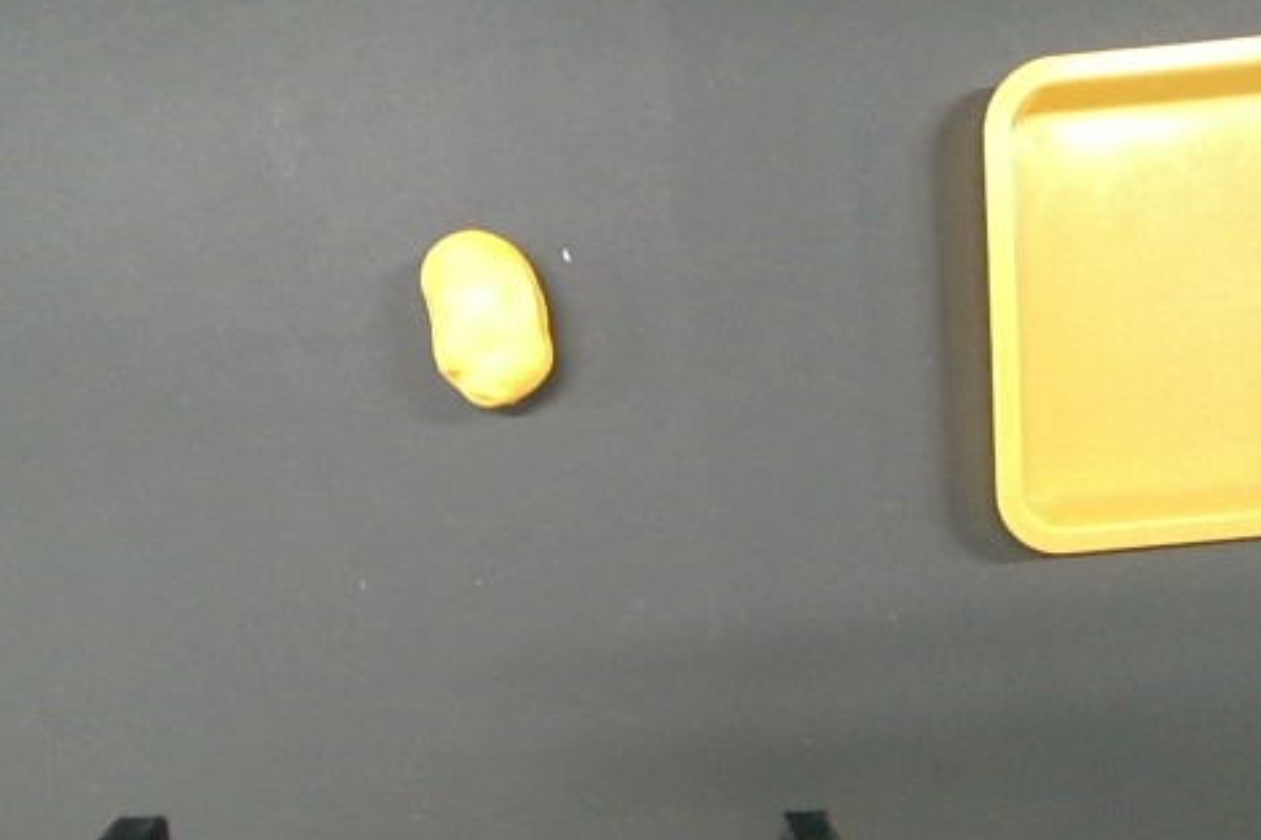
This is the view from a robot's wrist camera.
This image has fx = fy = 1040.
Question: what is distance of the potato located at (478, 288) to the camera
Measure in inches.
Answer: approximately 21.1 inches

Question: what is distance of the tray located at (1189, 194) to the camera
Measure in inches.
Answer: approximately 22.3 inches

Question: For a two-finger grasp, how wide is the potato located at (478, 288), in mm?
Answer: approximately 59 millimetres

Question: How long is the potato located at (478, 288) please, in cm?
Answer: approximately 9.4 centimetres

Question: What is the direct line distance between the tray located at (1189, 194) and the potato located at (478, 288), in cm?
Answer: approximately 39.3 centimetres

